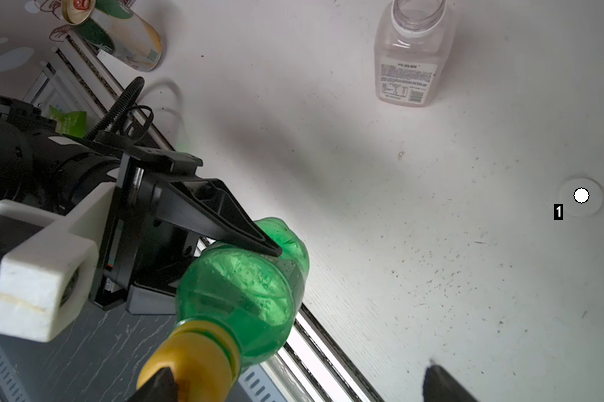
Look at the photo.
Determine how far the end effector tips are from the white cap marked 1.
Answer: The fingertips are 0.383 meters from the white cap marked 1.
